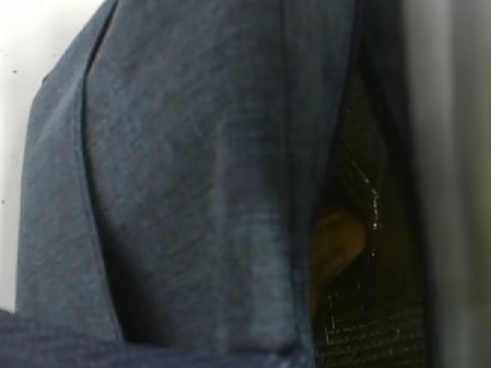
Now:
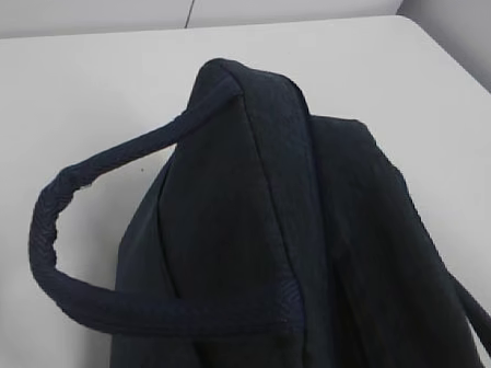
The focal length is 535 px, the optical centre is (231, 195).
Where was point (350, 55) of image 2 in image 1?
out of view
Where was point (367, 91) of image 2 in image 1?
out of view
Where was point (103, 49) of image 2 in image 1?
out of view
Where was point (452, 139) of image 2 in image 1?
out of view
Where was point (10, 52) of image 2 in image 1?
out of view
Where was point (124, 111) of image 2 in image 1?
out of view
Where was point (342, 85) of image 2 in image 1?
out of view
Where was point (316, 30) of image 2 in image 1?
out of view
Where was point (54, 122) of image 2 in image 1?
out of view
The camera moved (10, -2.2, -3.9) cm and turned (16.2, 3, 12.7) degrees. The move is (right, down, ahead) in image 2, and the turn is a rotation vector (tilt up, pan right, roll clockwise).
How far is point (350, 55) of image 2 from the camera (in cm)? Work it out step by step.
Match in image 1: out of view, so can't triangulate
Estimated depth ~ 50.3 cm
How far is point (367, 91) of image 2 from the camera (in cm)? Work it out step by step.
Match in image 1: out of view, so can't triangulate
Estimated depth ~ 48.1 cm
